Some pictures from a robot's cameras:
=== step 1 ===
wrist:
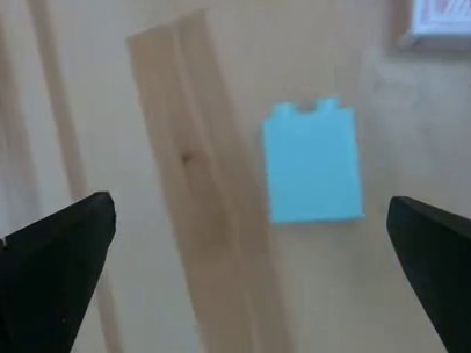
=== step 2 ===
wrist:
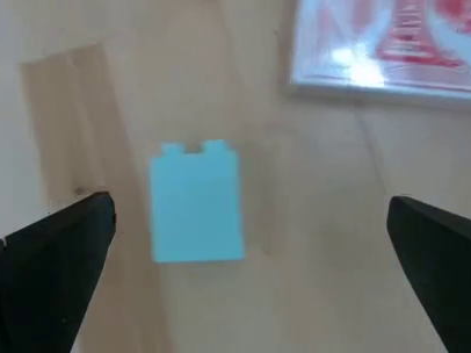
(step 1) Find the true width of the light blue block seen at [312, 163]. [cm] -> 3.3 cm
